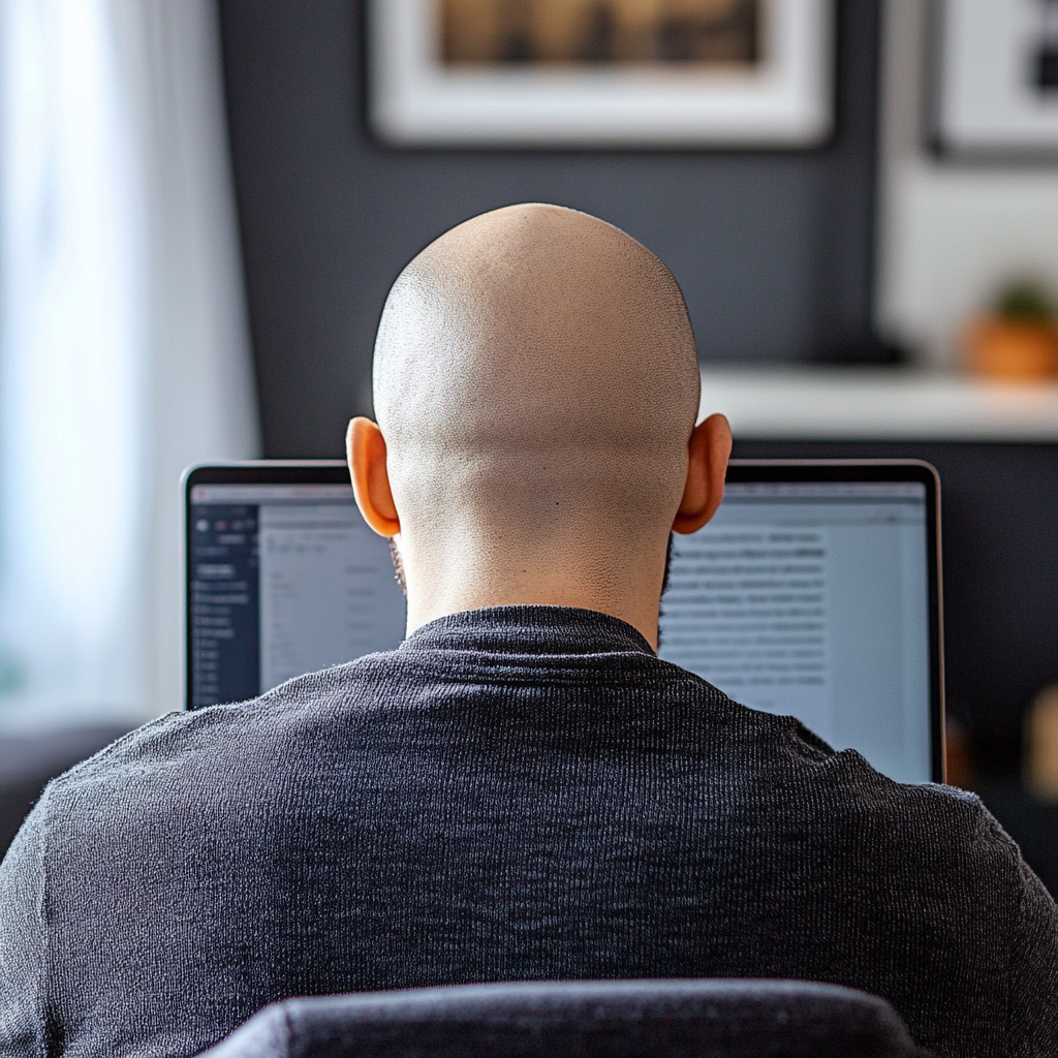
Q: Can you estimate how far the laptop at (729,592) is from the point at (471,498) (inches)? Tell me briefly.
A: About 8.6 inches.
Q: Roughly how far is the point at (825,674) from the point at (291,539) in the actual scene (inches)? Tell me briefly.
A: About 10.3 inches.
Q: From this vantage point, how far off is the laptop (inches)? Tell me briefly.
A: Its depth is about 34.3 inches.
Q: Figure out whether the point at (471,498) or the point at (291,539) is nearer the camera. Tell me briefly.
A: The point at (471,498) sits closer.
Q: What distance separates the point at (932,799) from the camera (inches)? Tell me briefly.
A: Somewhere near 25.1 inches.
